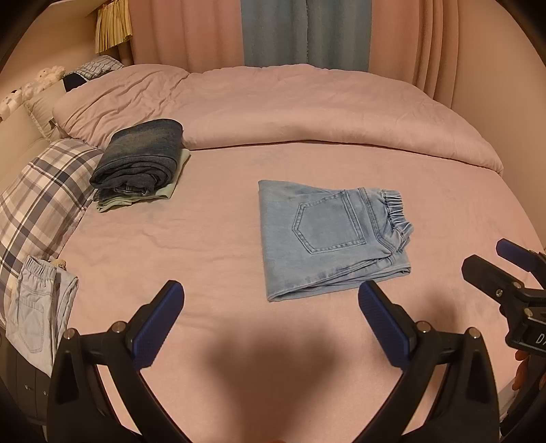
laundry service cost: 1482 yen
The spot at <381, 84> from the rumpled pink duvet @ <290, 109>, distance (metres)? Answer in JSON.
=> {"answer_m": 0.594}
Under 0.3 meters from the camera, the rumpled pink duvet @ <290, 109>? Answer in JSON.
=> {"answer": false}
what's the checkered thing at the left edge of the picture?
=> a plaid pillow
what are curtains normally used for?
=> covering a window and blocking light
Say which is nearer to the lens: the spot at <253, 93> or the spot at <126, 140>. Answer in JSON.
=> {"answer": "spot at <126, 140>"}
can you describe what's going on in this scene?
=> a robot's grippers are reaching over a bed with pink bedding, where some folded clothes are laid out. there are pillows along the left side and curtains at the back. another dark gripper arm comes in from the right.
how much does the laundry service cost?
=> 1482 yen
